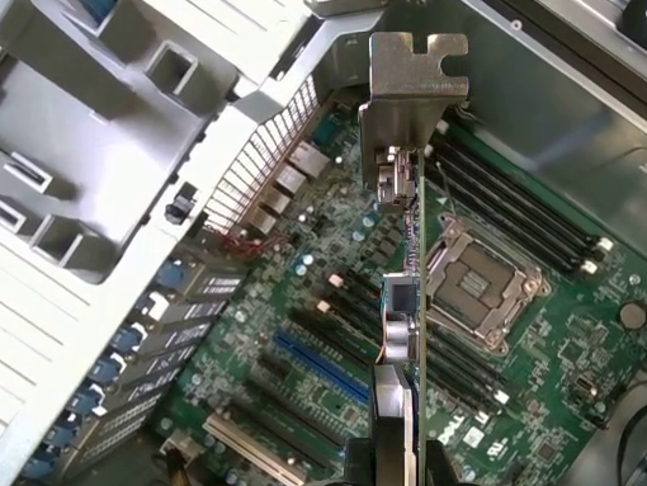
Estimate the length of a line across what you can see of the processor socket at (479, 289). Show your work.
Physical size ≈ 7.1 cm
Edge pixels: (457, 331), (503, 247)
Size in pixels = √((503 - 457)² + (331 - 247)²) = 96 px
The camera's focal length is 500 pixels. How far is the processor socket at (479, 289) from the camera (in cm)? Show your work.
Depth = focal length · physical size / size in pixels = 500 · 7.1 / 96 = 37.0 cm
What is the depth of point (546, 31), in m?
0.225
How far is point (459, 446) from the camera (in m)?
0.381
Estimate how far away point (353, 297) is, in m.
0.372
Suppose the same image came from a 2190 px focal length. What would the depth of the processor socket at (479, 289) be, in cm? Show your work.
Depth = focal length · physical size / size in pixels = 2190 · 7.1 / 96 = 162.0 cm
